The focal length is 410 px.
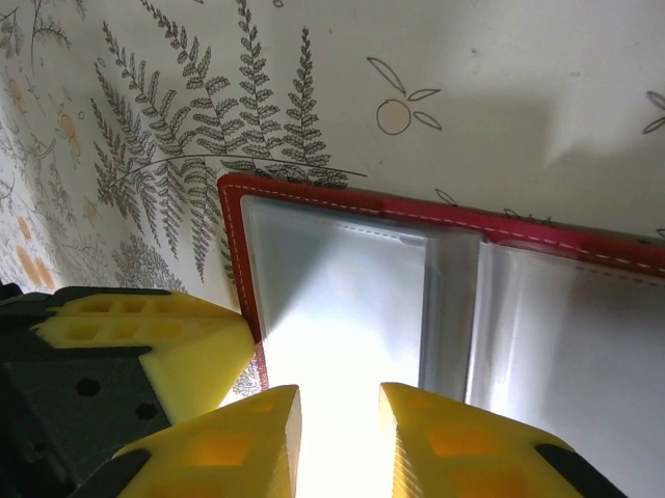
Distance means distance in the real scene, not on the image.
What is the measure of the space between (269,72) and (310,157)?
2.5 cm

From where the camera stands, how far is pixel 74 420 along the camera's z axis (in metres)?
0.114

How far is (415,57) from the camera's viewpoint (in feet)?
0.271

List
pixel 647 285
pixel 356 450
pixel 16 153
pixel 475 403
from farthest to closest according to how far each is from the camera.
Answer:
pixel 16 153 > pixel 356 450 > pixel 475 403 > pixel 647 285

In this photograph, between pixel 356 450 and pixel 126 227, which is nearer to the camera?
pixel 356 450

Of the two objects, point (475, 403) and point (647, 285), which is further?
point (475, 403)

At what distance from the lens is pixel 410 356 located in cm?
10.2

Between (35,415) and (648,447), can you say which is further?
(35,415)

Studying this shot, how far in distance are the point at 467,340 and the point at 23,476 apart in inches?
5.43

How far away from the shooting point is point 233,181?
130 millimetres

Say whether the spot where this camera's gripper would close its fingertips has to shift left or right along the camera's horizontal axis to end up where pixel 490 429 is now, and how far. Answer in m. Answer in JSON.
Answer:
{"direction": "right", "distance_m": 0.025}

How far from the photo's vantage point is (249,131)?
12.0 centimetres

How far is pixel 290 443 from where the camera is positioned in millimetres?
75

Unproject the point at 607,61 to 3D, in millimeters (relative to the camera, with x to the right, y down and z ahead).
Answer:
(44, -30, 64)

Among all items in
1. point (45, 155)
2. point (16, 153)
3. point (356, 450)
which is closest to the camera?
point (356, 450)

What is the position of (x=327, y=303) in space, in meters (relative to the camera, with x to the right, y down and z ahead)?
(-0.002, 0.015, 0.114)

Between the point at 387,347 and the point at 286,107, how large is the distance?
0.069m

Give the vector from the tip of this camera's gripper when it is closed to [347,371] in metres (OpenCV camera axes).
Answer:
(0.002, 0.001, 0.028)

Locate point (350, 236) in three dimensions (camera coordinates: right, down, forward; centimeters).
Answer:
(0.4, -0.3, 10.0)

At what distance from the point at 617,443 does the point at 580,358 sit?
20mm

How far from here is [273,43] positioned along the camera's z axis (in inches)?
4.06

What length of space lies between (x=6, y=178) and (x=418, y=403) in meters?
0.346

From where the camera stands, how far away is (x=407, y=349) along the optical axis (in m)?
0.102

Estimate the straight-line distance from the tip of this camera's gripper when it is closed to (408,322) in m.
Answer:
0.025

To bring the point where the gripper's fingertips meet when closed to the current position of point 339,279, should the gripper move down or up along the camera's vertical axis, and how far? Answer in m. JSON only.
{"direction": "up", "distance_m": 0.027}

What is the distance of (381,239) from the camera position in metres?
0.094

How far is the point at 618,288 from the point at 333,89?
0.242 ft
